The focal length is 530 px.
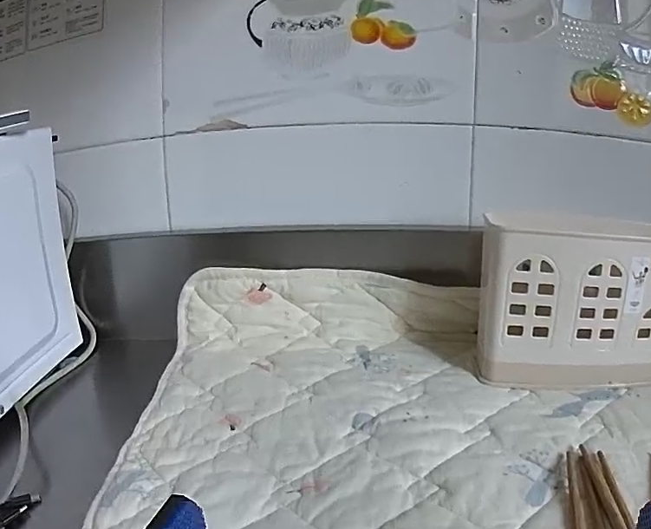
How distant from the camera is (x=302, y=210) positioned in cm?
57.1

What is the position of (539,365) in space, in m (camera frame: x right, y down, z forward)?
(0.185, 0.086, 0.433)

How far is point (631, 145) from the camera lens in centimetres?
49.8

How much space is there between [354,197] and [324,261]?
0.074 metres

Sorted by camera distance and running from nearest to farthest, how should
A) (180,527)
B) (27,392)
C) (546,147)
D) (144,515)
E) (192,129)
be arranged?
(180,527) → (144,515) → (27,392) → (546,147) → (192,129)

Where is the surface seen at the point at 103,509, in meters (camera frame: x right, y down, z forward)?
(-0.156, 0.155, 0.311)

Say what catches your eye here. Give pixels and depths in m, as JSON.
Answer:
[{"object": "quilted cream cloth", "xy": [329, 483], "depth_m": 0.332}, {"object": "cream utensil holder", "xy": [576, 313], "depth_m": 0.415}]

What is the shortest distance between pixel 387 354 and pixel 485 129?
24.9cm

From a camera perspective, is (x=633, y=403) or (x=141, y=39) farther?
(x=141, y=39)

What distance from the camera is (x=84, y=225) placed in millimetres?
610

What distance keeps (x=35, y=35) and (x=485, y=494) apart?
685 millimetres

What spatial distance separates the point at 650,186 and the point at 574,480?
362 millimetres

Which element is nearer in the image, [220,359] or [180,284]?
[220,359]

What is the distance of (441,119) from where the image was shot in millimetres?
524

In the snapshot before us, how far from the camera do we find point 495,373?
1.460 ft

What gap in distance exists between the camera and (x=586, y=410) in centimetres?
39.2

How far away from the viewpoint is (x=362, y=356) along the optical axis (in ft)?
1.681

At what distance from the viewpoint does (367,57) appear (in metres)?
0.517
